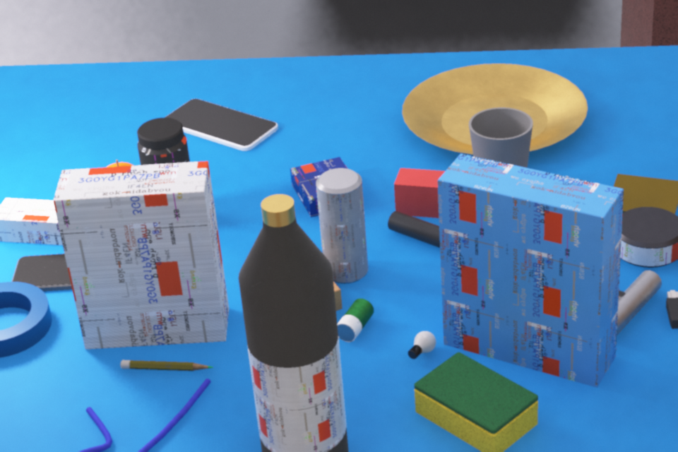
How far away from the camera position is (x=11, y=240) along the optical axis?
1.845 metres

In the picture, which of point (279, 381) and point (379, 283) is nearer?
point (279, 381)

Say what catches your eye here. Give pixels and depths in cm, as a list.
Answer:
- plug (672, 308): 161.8 cm
- plate (489, 87): 207.6 cm

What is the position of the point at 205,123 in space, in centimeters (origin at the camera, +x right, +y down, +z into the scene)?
(-18.8, -14.4, 204.7)

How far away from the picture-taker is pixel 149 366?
1610 millimetres

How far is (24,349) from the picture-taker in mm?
1659

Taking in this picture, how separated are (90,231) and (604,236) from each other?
0.547 m

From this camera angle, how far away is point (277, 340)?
4.400 ft

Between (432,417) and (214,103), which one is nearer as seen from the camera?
(432,417)

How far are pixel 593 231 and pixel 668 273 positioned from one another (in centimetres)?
30.1

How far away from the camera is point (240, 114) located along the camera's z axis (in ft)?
6.764

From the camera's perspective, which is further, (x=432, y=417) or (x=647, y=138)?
(x=647, y=138)

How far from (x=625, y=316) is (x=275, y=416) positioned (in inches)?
17.21

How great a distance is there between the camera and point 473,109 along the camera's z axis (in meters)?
2.035

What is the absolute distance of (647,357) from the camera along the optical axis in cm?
157.3

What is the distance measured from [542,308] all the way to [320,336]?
283 millimetres

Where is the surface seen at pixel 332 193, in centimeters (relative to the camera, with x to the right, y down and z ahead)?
(-0.8, -3.7, 164.8)

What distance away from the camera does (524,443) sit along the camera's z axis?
1475 mm
